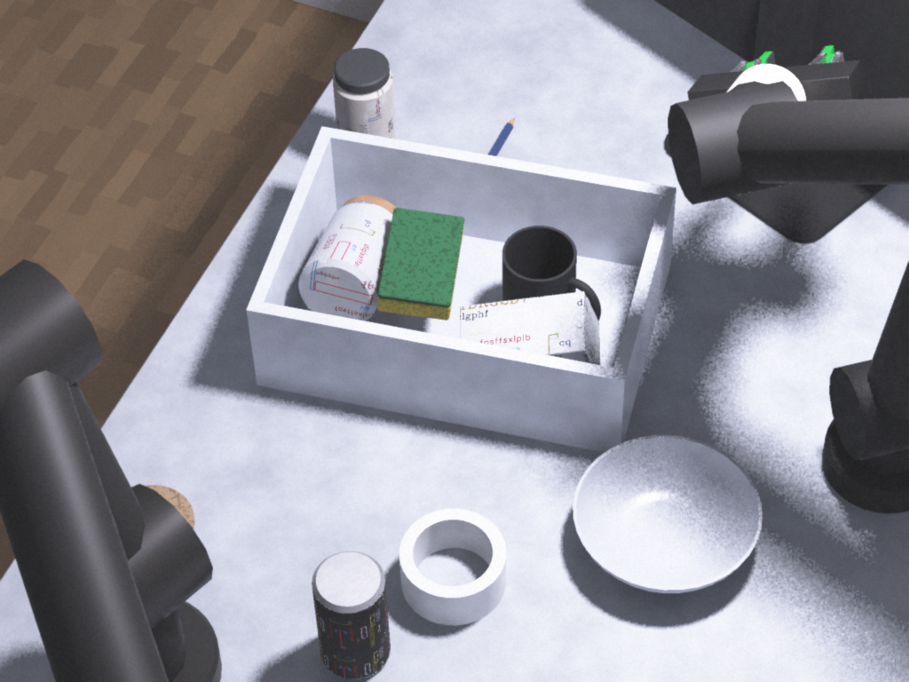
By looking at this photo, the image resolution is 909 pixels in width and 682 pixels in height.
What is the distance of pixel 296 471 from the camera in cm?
228.5

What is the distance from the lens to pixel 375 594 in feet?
6.713

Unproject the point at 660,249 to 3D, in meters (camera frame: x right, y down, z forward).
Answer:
(0.208, -0.092, 2.312)

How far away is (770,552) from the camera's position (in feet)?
7.254

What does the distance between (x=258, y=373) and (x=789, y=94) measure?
646 millimetres

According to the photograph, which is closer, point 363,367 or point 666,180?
point 363,367

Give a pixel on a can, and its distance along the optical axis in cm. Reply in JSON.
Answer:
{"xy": [351, 614], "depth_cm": 204.2}

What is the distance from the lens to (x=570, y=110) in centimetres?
259.7

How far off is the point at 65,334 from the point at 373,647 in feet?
1.458

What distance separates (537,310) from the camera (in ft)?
7.469

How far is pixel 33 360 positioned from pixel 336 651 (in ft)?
1.429

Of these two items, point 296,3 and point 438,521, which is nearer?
point 438,521

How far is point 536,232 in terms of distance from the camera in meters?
2.349

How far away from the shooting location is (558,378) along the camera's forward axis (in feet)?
7.280

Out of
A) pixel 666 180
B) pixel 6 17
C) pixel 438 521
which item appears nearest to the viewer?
pixel 438 521

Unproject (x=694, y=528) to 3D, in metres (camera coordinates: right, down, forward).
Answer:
(0.233, 0.182, 2.226)

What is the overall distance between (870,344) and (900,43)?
31.5 cm

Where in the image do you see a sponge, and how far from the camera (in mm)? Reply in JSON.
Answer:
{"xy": [421, 264], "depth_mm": 2305}

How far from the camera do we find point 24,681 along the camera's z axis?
7.013ft
